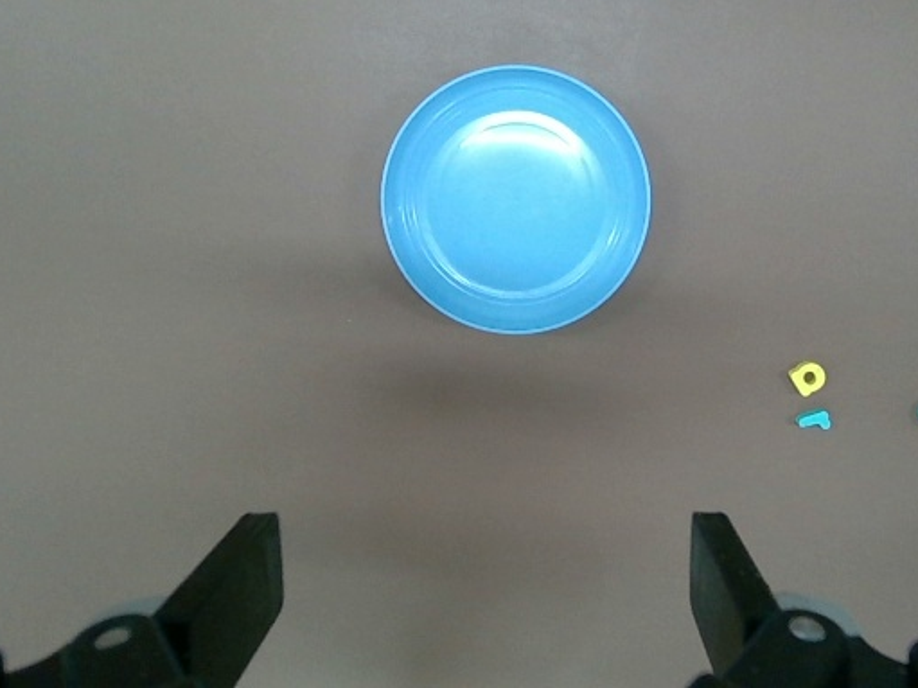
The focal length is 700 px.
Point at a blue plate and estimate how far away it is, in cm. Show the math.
Location: (516, 180)
Endpoints: (381, 199), (649, 199)
Apparent size = 649 − 381 = 268 px
Actual size ≈ 19.7 cm
Distance from the camera = focal length × actual size / apparent size = 700 × 19.7 / 268 = 51.5 cm
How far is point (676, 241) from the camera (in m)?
0.544
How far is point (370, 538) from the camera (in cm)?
57.9
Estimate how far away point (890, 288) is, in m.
0.555
